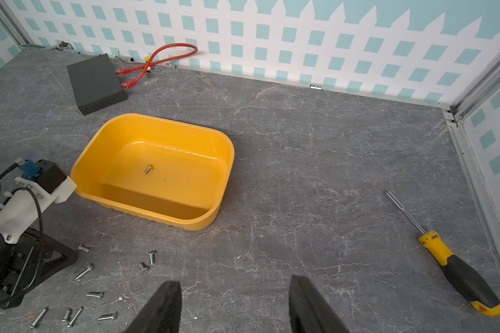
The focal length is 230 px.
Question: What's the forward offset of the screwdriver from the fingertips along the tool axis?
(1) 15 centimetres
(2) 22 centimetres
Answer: (1)

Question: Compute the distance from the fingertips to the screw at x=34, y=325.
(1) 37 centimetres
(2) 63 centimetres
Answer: (1)

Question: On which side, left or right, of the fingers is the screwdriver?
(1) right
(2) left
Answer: (1)

